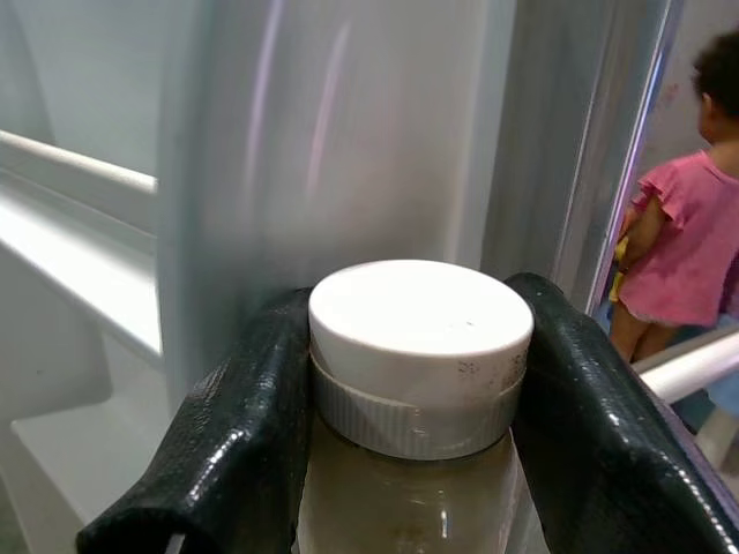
1. How far does the surface at (x=434, y=239) lie from the point of view of this shot? I need it in centimetres. Digits only.
11.7
2. Give me the range from the camera to the surface at (x=499, y=474). I need it in centimetres. Digits only.
8.0
3. Which is the more faraway one, the surface at (x=471, y=320) or the surface at (x=328, y=267)?
surface at (x=328, y=267)
4. Give the depth of the surface at (x=319, y=107) relative to the camera. I need it in centimetres. Digits only.
8.8
5. How far into the scene is the surface at (x=411, y=339), counting from the camera? I need it in centimetres. Digits only.
6.9
6. Determine the distance from the surface at (x=328, y=267) to the surface at (x=499, y=474). I need it in centimetres. Digits only.
5.2
